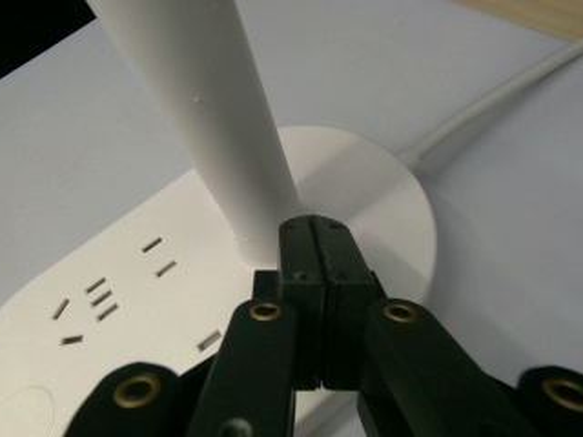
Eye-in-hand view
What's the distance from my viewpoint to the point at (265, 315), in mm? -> About 69 mm.
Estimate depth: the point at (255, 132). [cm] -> About 9 cm.
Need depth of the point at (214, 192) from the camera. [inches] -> About 4 in.
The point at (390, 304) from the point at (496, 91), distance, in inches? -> About 6 in.
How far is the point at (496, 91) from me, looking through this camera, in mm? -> About 182 mm.
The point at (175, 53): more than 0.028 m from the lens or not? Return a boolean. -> True
